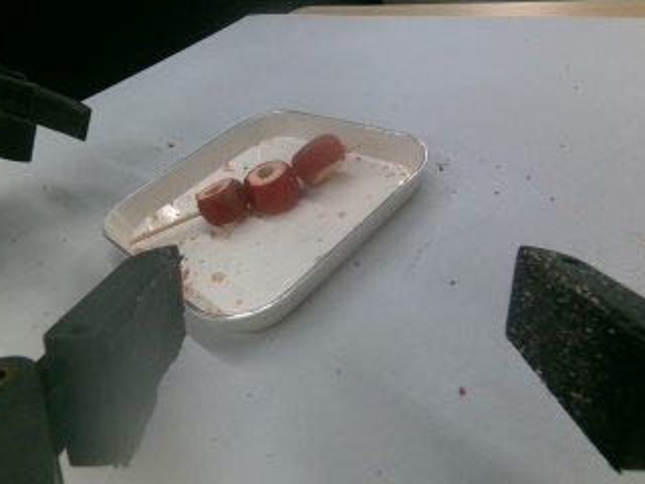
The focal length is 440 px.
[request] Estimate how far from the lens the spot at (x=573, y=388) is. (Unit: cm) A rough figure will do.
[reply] About 7 cm.
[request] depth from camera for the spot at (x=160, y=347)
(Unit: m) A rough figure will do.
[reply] About 0.08 m.
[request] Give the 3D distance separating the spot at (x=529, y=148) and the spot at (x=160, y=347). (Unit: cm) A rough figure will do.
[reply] About 23 cm.
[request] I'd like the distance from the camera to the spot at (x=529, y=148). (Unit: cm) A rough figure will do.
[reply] About 24 cm.
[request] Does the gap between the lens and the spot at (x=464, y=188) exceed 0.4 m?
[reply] No.
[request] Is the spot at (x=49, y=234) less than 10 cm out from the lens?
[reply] No.
